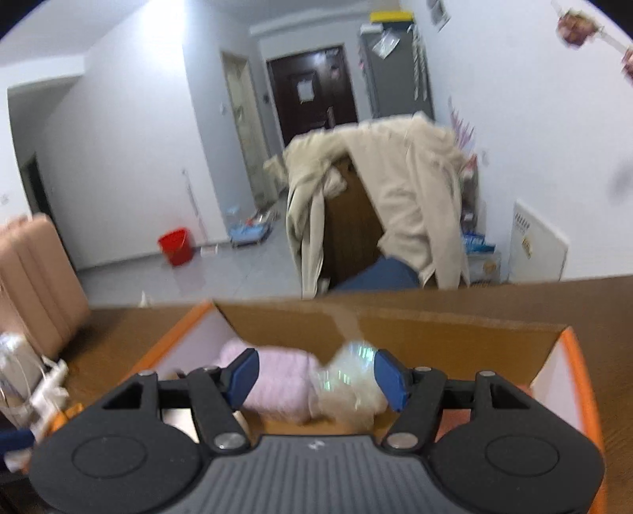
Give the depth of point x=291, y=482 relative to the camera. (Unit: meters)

About 0.05 m.

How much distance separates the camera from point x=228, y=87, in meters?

About 2.61 m.

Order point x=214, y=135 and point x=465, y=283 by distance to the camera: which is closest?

Point x=465, y=283.

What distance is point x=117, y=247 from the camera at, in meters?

About 2.86 m.

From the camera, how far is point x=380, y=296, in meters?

About 0.36 m.

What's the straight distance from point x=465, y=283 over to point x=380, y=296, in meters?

About 0.62 m.

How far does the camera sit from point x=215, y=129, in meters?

About 2.37 m.

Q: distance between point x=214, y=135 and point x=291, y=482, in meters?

About 2.89 m.

